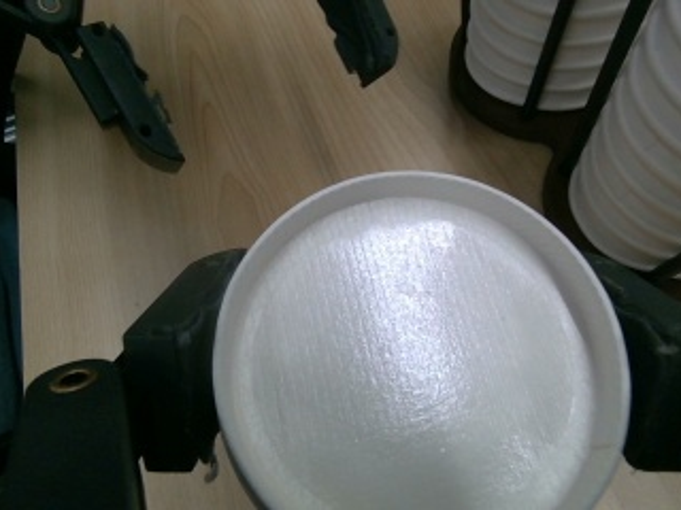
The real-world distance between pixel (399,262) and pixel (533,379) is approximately 2.9 cm.
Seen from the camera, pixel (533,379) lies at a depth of 7.3 cm.
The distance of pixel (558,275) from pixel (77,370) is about 7.7 cm.
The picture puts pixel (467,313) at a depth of 7.7 cm.
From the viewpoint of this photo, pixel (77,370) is 6.8 cm away.
